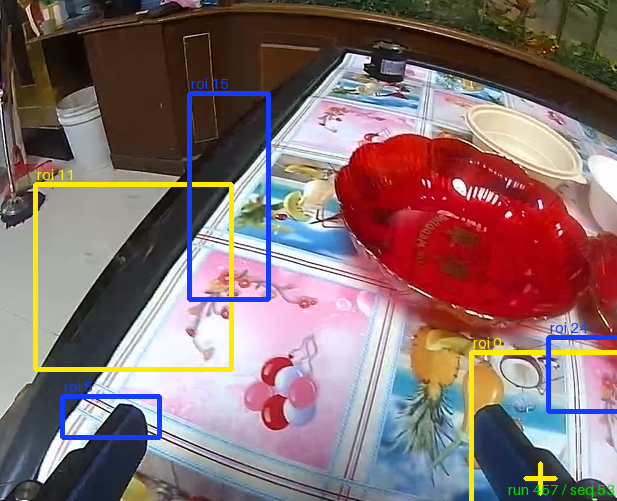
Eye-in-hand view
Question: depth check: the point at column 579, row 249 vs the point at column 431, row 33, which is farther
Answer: point at column 431, row 33

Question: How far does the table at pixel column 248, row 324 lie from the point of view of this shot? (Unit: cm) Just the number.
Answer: 23

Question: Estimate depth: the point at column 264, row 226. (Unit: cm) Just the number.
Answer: 30

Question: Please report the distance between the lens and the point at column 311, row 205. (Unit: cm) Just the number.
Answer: 32

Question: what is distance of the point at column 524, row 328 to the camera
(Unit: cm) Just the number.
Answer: 24

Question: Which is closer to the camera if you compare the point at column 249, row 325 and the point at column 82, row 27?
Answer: point at column 249, row 325

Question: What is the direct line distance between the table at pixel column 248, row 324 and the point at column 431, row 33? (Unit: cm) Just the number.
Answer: 125

